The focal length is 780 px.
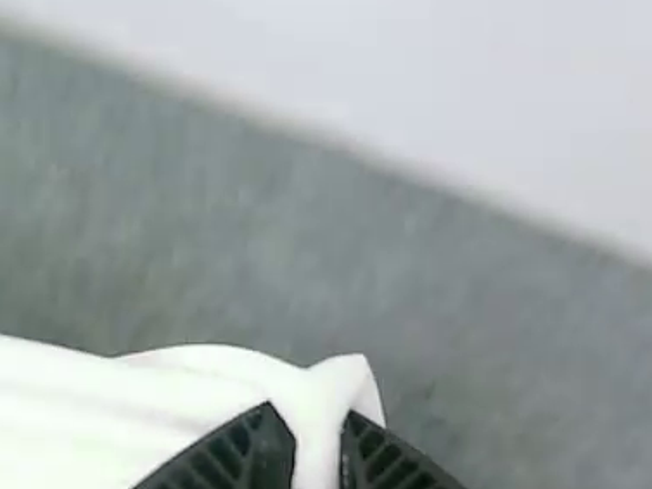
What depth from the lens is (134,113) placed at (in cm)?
47.8

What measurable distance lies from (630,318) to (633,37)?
0.662ft

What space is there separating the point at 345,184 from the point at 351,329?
3.96 inches

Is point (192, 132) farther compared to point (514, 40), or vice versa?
point (192, 132)

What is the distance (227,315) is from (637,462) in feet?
0.878

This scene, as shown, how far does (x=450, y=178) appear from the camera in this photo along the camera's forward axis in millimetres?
515

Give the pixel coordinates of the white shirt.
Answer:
[6,434]

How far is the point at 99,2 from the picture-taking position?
45.7cm

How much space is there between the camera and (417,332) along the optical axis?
1.529 ft

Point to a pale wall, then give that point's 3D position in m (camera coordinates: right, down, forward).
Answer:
[488,21], at (0.085, -0.116, 0.412)

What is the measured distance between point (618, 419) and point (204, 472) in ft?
1.394

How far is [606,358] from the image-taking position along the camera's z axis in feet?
1.635

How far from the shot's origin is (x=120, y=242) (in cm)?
43.5

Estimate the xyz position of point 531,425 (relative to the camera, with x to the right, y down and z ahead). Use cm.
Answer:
(12.4, 10.9, 45.8)

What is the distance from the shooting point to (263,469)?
0.394 feet

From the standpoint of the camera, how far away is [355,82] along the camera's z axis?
466mm

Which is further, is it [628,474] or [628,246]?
[628,246]

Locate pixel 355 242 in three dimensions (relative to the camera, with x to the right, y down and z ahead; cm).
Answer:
(1.8, -0.1, 48.3)
